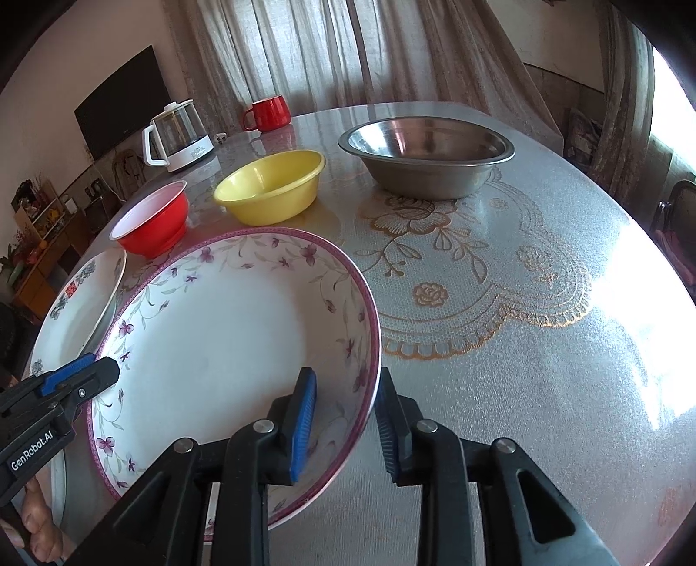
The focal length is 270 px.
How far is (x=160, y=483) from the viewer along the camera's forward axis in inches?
1.96

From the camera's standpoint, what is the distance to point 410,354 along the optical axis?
0.139m

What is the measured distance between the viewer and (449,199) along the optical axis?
22.0cm

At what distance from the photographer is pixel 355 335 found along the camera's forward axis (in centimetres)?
13.4

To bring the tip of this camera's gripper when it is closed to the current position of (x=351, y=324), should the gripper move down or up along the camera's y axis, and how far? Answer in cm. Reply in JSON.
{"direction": "up", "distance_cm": 2.6}

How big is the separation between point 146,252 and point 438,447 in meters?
0.326

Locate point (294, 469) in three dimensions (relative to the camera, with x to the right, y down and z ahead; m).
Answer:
(-0.014, 0.047, 0.065)

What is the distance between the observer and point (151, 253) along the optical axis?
0.814 ft

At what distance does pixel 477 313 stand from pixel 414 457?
108mm

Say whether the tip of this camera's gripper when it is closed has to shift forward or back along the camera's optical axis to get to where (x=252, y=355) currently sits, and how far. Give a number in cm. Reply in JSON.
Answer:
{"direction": "forward", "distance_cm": 2.2}

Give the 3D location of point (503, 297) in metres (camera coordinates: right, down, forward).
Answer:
(0.105, -0.005, 0.151)

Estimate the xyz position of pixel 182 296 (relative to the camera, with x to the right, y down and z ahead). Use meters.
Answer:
(-0.129, -0.006, 0.190)

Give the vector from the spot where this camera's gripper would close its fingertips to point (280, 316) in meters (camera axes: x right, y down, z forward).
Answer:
(-0.040, -0.029, 0.037)

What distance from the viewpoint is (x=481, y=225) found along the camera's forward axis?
0.648 ft

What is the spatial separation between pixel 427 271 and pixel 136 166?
2.454m

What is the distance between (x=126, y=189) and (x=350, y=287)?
2.567 meters

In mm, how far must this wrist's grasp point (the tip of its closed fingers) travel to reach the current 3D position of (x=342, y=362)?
8

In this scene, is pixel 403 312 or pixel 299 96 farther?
pixel 299 96

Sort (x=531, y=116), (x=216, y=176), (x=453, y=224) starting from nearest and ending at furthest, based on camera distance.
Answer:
(x=453, y=224) < (x=216, y=176) < (x=531, y=116)

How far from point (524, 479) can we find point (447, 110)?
71.3cm

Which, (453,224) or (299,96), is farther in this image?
(299,96)

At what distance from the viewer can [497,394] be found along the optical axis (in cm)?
11.5

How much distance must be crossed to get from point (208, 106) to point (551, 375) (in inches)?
82.15

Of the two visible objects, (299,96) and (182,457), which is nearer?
(182,457)

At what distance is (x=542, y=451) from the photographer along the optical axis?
0.090 meters

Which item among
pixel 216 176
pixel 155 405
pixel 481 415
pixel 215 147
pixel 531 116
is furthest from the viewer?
pixel 531 116

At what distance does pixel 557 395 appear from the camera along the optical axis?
0.105 metres
